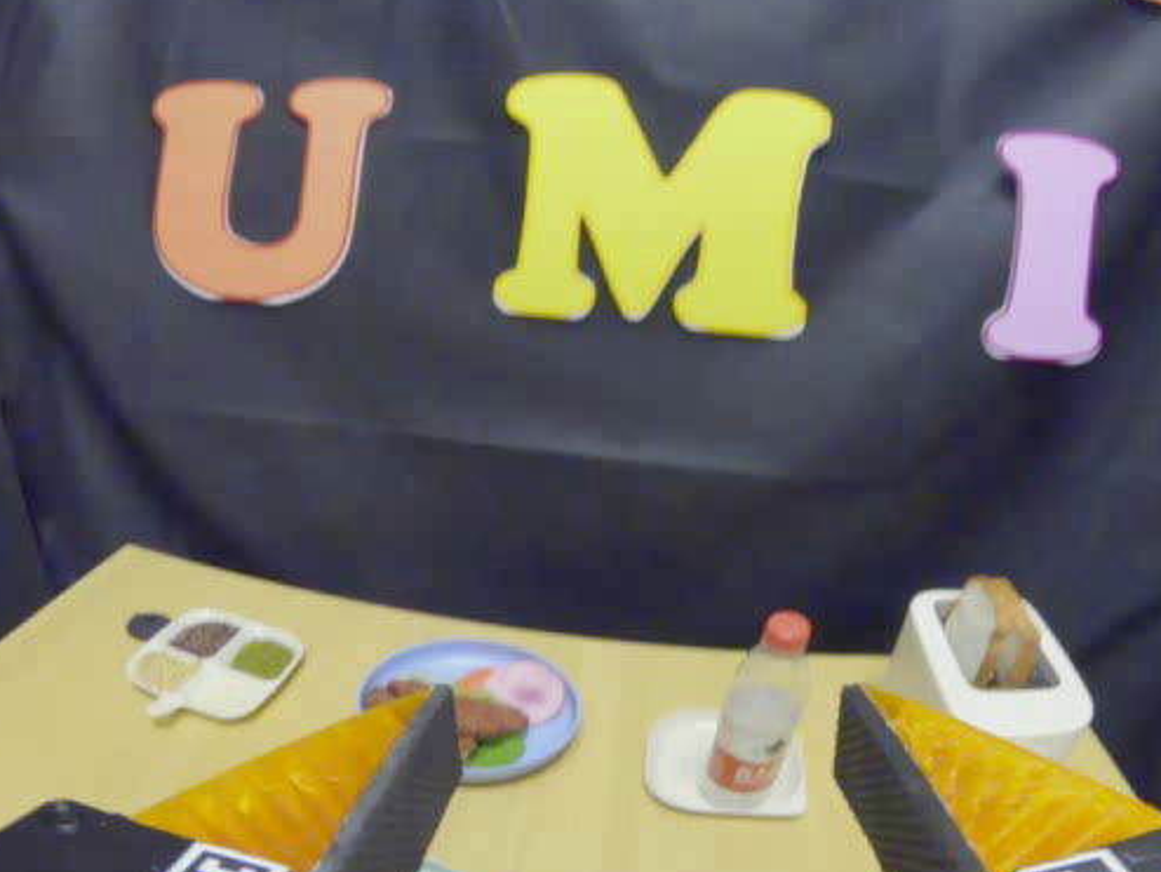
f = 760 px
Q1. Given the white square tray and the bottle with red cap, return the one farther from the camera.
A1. the white square tray

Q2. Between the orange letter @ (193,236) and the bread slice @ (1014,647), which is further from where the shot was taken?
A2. the orange letter

